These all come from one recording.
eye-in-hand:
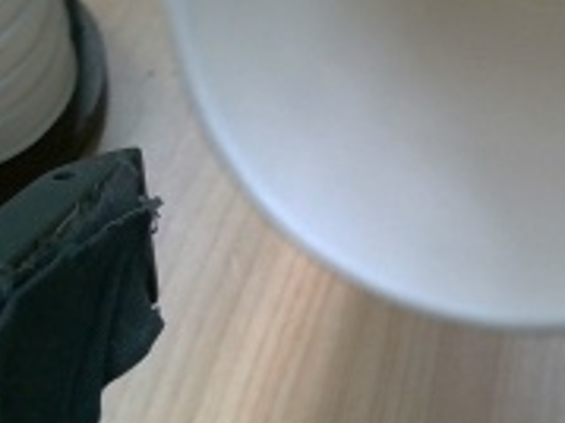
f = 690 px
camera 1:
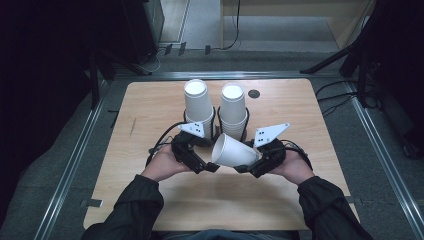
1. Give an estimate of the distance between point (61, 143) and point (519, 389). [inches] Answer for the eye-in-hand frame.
6.4
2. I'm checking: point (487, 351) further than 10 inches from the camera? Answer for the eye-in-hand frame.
no
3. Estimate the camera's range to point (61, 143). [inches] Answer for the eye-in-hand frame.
8.8
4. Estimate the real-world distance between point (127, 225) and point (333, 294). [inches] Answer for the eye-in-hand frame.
5.5
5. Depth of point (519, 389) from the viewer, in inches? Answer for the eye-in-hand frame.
8.4
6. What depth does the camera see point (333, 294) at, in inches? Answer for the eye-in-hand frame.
8.7
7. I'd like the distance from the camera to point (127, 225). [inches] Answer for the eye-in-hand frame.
3.5
